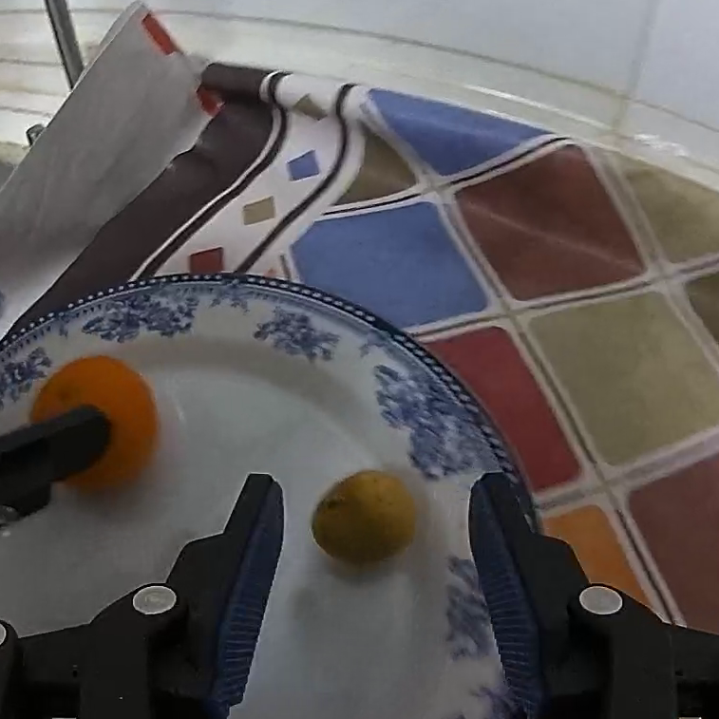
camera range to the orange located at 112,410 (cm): 15.5
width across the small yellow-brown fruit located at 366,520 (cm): 2.9
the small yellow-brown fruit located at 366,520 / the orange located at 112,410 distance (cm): 7.8
